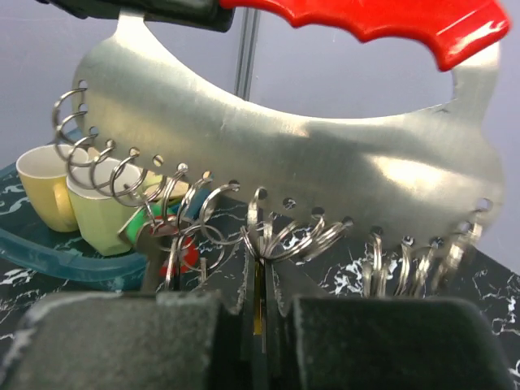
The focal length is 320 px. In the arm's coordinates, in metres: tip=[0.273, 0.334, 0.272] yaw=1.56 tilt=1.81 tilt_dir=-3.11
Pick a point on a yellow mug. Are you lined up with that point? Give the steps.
Yellow mug: at (42, 171)
Where the gripper would land if lowered vertically: (259, 239)
Offset right in the image ~ -0.255 m
Offset up in the image ~ 0.230 m
Image right, in the arm's axes = (cos(yaw), sin(yaw)) = (cos(1.56), sin(1.56)) = (0.011, 1.000)
Image up, in the arm's axes = (-sin(yaw), cos(yaw)) = (-1.000, 0.011)
Move = offset right * image right + offset up * image up = -0.255 * (0.011, 1.000) + 0.230 * (-1.000, 0.011) = (-0.233, -0.252) m
New position = tip + move = (0.273, 0.334) + (-0.233, -0.252) = (0.040, 0.082) m
Distance to move = sqrt((-0.233)**2 + (-0.252)**2) = 0.343 m
Lined up (within 0.02 m)? 0.343 >= 0.02, so no
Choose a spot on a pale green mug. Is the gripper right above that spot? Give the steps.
Pale green mug: at (101, 215)
Where the gripper would land if lowered vertically: (259, 239)
Offset right in the image ~ -0.163 m
Offset up in the image ~ 0.176 m
Image right, in the arm's axes = (cos(yaw), sin(yaw)) = (cos(1.56), sin(1.56)) = (0.011, 1.000)
Image up, in the arm's axes = (-sin(yaw), cos(yaw)) = (-1.000, 0.011)
Move = offset right * image right + offset up * image up = -0.163 * (0.011, 1.000) + 0.176 * (-1.000, 0.011) = (-0.178, -0.161) m
New position = tip + move = (0.273, 0.334) + (-0.178, -0.161) = (0.095, 0.173) m
Distance to move = sqrt((-0.178)**2 + (-0.161)**2) = 0.240 m
Lined up (within 0.02 m)? 0.240 >= 0.02, so no
